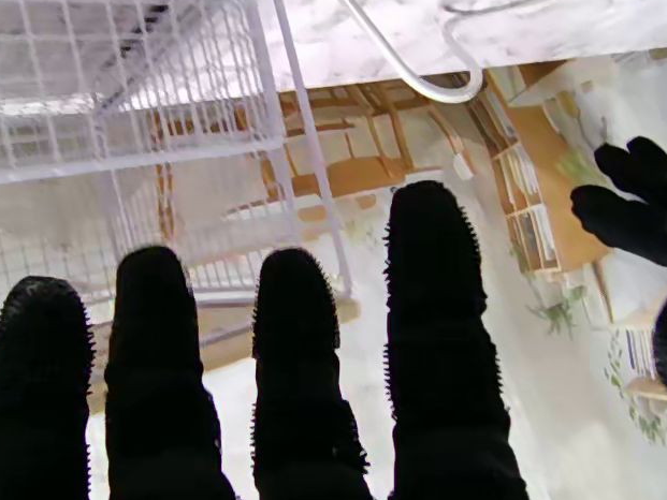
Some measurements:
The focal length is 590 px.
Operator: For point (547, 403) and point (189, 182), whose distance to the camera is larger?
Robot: Point (547, 403).
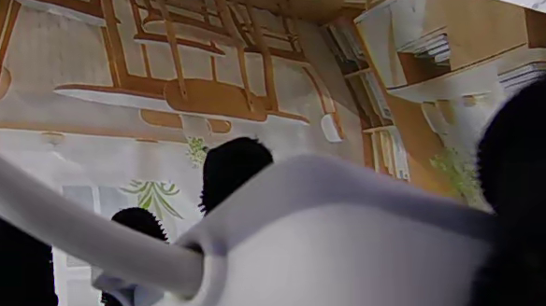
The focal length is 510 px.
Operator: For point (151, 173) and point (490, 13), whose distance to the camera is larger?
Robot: Point (490, 13).
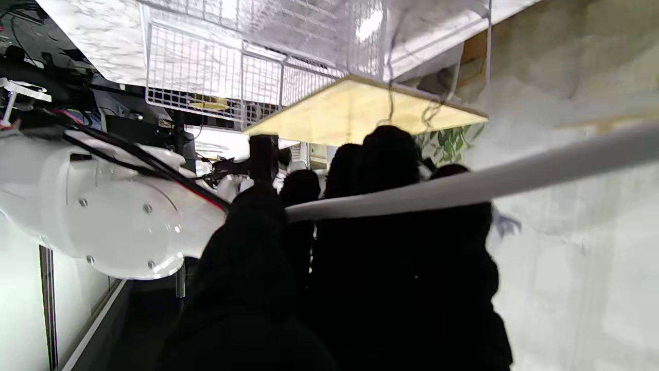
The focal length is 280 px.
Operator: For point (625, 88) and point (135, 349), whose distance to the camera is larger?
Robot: Point (135, 349).
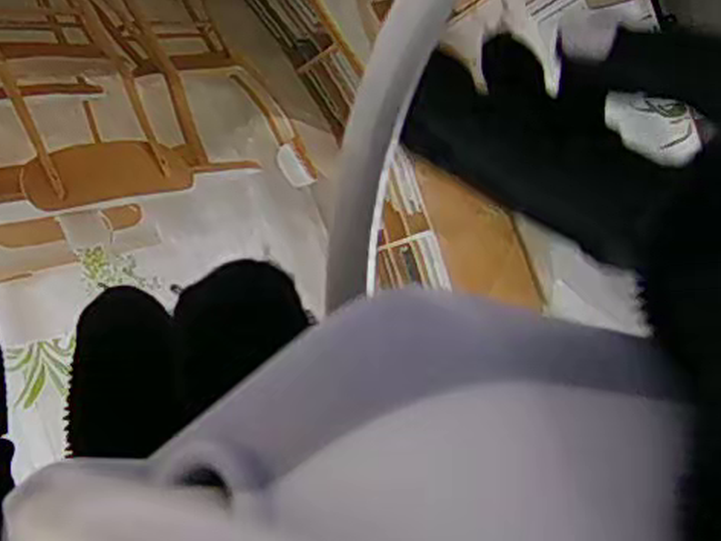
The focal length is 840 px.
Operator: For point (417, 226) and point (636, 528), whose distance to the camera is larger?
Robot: Point (417, 226).
